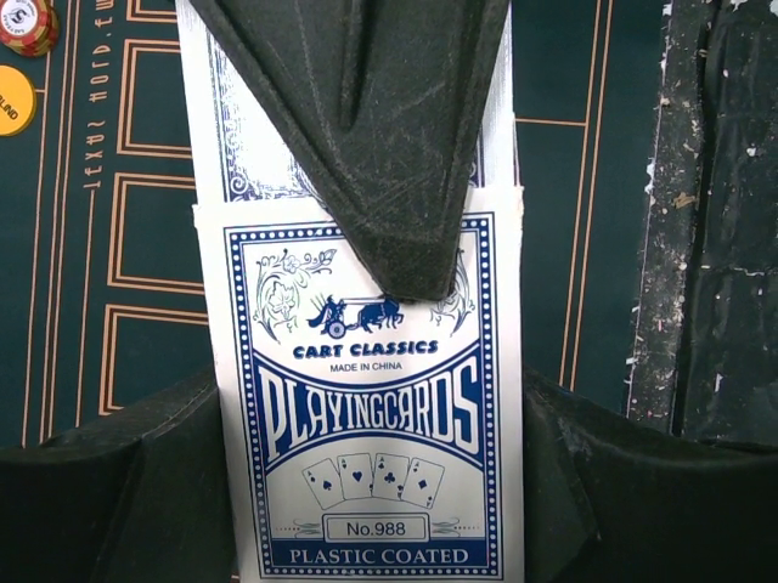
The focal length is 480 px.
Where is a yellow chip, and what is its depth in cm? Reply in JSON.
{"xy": [20, 115], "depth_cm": 32.9}
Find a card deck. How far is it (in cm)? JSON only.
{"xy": [422, 476], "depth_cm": 4.3}
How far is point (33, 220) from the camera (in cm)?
33.3
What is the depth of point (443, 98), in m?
0.082
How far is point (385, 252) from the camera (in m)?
0.087
